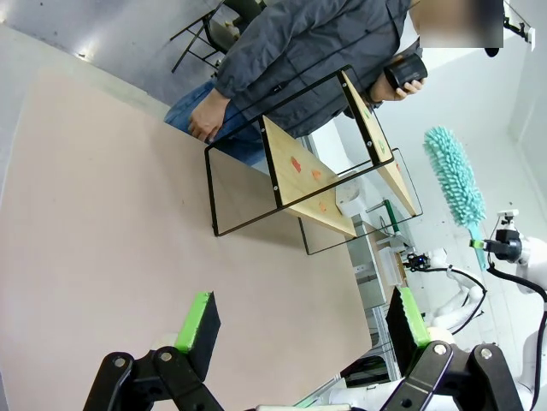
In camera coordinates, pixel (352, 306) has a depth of 1085 millimetres.
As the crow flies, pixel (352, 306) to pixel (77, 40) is 2296 millimetres.
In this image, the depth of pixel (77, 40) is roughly 1598 millimetres.
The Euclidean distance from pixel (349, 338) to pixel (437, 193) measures 2926 millimetres.
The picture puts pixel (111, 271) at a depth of 380 millimetres.
